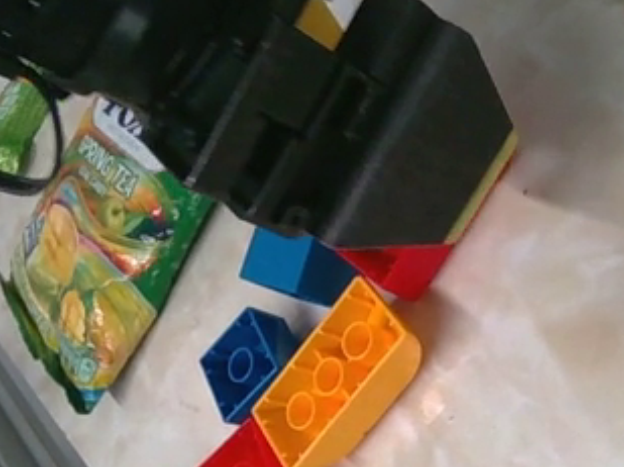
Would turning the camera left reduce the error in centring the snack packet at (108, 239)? Yes
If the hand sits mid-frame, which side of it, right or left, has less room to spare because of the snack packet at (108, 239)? Left
